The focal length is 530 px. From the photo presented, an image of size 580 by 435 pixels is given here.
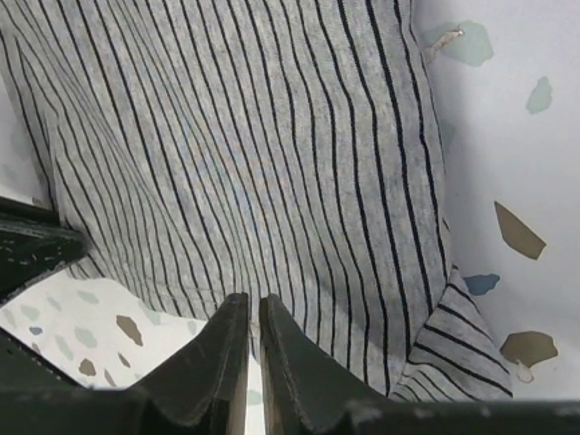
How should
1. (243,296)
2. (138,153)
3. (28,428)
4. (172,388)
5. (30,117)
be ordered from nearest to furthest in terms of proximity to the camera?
(28,428)
(172,388)
(243,296)
(138,153)
(30,117)

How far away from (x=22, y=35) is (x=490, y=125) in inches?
6.77

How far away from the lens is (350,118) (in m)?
0.143

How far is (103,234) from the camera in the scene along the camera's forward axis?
0.223 metres

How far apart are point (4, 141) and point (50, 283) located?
0.083m

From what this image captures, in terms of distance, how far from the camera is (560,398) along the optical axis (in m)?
0.158

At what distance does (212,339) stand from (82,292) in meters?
0.191

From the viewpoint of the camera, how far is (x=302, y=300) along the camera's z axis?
176 mm

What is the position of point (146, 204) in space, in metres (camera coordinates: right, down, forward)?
(-0.056, -0.005, 0.202)

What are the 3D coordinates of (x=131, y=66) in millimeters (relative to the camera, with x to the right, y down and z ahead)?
(-54, -51, 177)

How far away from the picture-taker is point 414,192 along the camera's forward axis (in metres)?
0.145

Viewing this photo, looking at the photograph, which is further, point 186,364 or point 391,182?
point 391,182

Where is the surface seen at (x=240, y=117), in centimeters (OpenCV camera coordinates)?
(-1.5, -3.1, 16.2)

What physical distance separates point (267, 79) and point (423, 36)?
0.043m

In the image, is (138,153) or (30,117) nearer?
(138,153)

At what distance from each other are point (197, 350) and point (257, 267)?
8.3 centimetres

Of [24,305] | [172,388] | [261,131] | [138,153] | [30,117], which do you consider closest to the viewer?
[172,388]

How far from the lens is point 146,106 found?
0.594 feet

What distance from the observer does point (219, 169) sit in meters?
0.177

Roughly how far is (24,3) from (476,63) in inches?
6.16

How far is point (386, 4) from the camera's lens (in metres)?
0.129

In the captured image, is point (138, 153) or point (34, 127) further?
point (34, 127)

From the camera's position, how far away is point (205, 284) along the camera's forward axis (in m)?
0.203
